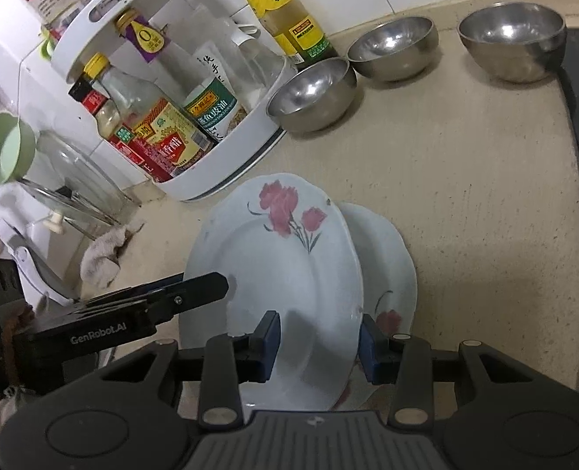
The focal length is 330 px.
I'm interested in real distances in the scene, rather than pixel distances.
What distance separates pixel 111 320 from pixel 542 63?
1.157 feet

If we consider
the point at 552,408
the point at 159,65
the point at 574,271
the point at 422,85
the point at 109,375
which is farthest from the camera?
the point at 159,65

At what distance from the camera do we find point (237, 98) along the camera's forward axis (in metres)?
0.427

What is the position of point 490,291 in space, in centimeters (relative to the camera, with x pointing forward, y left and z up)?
(16.2, -11.6, -3.2)

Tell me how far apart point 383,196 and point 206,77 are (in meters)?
0.269

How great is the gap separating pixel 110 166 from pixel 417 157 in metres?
0.587

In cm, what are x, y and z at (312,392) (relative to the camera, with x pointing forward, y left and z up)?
(13.2, -0.9, -7.0)

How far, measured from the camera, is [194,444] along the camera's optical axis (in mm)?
49

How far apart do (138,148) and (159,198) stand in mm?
206

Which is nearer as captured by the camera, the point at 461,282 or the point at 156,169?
the point at 461,282

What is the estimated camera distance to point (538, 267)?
0.487ft

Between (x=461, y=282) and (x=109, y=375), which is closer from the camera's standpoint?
(x=109, y=375)

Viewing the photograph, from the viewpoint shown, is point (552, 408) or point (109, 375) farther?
point (109, 375)

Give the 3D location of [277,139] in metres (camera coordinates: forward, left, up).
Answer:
(0.424, 0.017, 0.128)

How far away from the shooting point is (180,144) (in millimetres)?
394

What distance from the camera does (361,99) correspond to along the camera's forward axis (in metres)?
0.366

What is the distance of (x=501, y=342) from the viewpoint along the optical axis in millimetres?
142

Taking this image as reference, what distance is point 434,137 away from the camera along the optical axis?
0.259 m

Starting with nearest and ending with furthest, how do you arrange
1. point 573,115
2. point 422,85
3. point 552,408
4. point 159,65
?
1. point 552,408
2. point 573,115
3. point 422,85
4. point 159,65

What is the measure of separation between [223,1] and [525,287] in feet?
1.993

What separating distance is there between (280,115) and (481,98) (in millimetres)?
215

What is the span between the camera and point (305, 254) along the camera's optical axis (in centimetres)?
16.2

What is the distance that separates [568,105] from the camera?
17.9 cm
